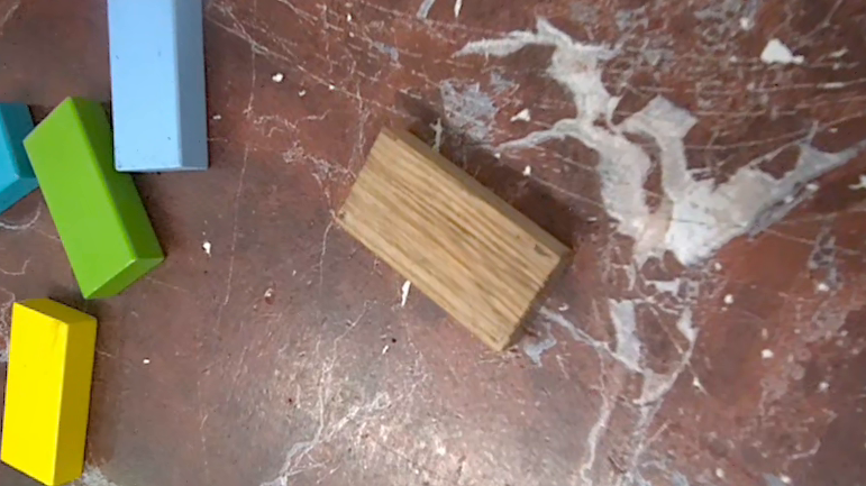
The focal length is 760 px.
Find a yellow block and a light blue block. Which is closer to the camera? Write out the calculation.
Yellow block: at (49, 392), depth ≈ 27.9 cm
Light blue block: at (154, 67), depth ≈ 24.3 cm
Depths: 24.3 < 27.9
Closer to the camera: light blue block
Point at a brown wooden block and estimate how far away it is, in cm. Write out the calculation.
Position in the image: (453, 235)
Endpoints: (364, 164), (536, 304)
Size in pixels = √((536 - 364)² + (304 - 164)²) = 222 px
Real size ≈ 5.9 cm
Distance from the camera = focal length × real size / size in pixels = 760 × 5.9 / 222 = 20.2 cm
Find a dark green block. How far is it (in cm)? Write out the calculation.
Position in the image: (91, 199)
Endpoints: (57, 107), (128, 287)
Size in pixels = √((128 - 57)² + (287 - 107)²) = 193 px
Real size ≈ 6.4 cm
Distance from the camera = focal length × real size / size in pixels = 760 × 6.4 / 193 = 25.2 cm
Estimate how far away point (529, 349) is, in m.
0.210
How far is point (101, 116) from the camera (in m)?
0.270
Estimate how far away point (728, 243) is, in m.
0.184
